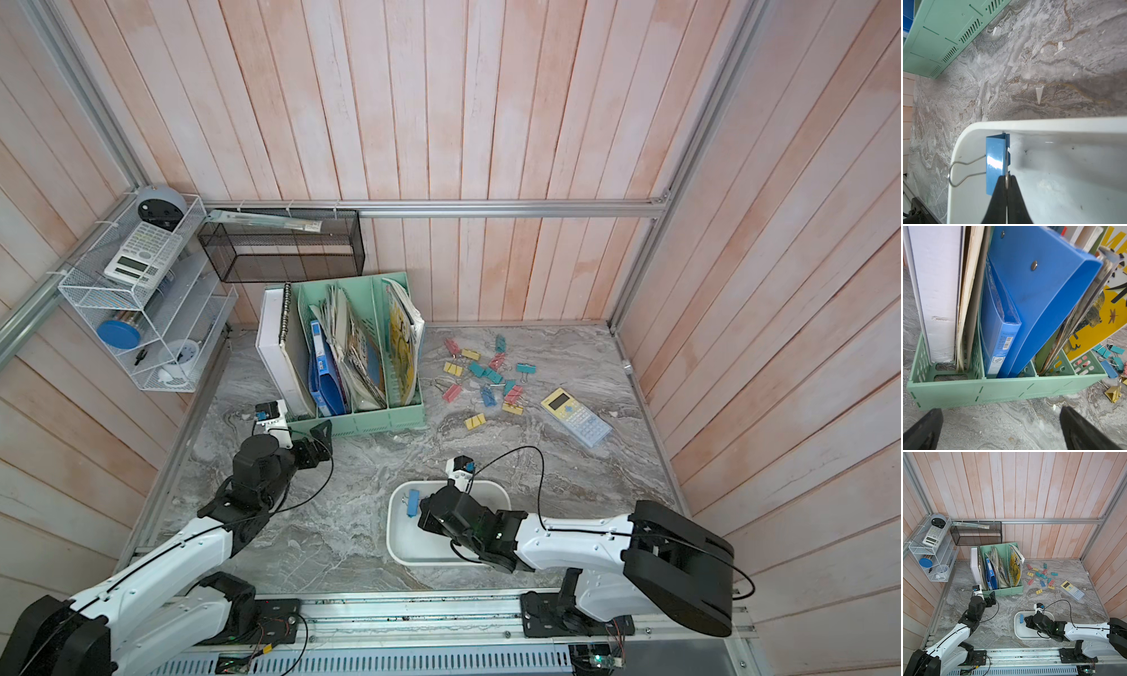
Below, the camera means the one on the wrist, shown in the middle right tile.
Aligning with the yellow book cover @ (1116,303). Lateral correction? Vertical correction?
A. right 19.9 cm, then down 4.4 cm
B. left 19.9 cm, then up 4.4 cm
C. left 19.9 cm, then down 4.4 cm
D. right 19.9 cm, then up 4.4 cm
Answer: D. right 19.9 cm, then up 4.4 cm
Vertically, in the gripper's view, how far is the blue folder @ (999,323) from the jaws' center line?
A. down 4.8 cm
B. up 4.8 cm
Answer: B. up 4.8 cm
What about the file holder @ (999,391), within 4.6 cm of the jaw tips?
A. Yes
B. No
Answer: B. No
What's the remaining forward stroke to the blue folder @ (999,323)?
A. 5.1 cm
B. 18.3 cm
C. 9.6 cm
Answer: A. 5.1 cm
